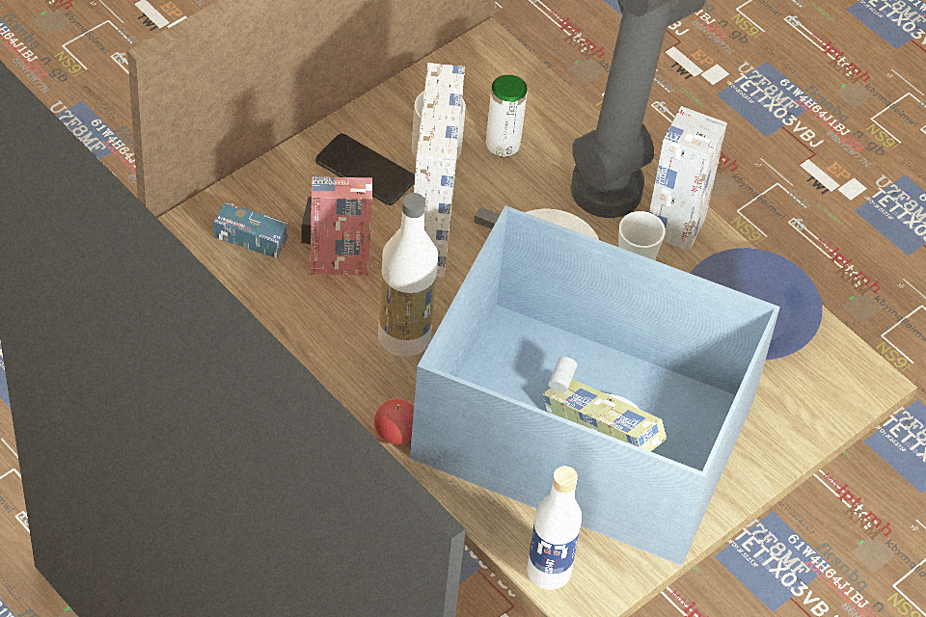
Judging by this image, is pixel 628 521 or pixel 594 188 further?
pixel 594 188

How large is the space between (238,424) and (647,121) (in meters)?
1.937

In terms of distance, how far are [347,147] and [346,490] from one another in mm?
996

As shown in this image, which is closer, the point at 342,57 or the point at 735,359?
the point at 735,359

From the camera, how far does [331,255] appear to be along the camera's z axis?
11.488 ft

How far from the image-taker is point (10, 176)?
3.126 m

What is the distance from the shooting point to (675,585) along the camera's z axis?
13.425 ft

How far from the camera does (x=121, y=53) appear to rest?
4.732 m

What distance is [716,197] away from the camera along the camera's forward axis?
4607 mm

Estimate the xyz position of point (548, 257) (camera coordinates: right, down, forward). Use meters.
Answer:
(0.118, -0.070, 3.388)

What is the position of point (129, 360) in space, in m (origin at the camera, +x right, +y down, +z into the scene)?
(-0.428, 0.066, 3.134)

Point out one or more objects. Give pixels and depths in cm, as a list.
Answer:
- cup [641,233]: 354.5 cm
- box [606,415]: 329.8 cm

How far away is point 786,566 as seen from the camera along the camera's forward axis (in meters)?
4.128

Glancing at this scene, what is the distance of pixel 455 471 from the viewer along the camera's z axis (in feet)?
10.932

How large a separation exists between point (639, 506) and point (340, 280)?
599mm

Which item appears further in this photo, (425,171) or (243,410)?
(425,171)

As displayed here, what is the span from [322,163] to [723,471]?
0.774 metres

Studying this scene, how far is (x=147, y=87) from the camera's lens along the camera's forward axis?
132.20 inches
